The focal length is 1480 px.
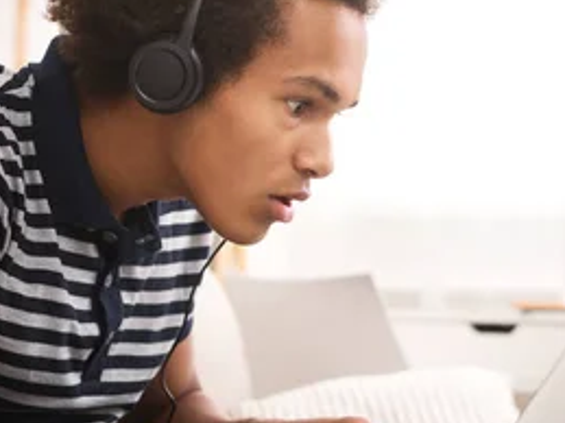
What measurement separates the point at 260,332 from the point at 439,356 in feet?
1.50

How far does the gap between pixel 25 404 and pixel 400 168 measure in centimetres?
190

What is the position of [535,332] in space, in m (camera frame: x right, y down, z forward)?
(0.41, 0.20, 2.38)

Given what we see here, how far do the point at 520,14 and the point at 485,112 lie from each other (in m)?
0.19

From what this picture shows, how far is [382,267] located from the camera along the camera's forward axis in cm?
291

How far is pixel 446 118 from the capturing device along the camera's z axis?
2.82 metres

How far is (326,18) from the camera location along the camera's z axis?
1.05m

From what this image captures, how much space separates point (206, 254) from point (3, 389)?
0.26 metres

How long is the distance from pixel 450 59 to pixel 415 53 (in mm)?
76

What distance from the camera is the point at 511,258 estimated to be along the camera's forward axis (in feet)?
9.06

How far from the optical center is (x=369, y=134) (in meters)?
2.92

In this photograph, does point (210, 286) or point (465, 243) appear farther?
point (465, 243)

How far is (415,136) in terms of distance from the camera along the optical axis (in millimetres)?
2861

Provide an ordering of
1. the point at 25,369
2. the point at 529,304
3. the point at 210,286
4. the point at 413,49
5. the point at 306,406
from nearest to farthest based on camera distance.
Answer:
the point at 25,369 < the point at 306,406 < the point at 210,286 < the point at 529,304 < the point at 413,49

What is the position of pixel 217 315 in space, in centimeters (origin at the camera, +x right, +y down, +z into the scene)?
(-8, 13, 188)

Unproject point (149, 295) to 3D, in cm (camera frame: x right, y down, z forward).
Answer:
(-10, 7, 116)

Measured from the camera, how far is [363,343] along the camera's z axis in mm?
2084

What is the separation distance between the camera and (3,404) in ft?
3.41

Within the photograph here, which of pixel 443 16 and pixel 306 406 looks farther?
pixel 443 16

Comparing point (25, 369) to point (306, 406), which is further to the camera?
point (306, 406)

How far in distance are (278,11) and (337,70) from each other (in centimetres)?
6

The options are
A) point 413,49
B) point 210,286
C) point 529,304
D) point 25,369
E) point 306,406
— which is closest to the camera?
point 25,369

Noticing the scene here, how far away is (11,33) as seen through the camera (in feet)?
9.16
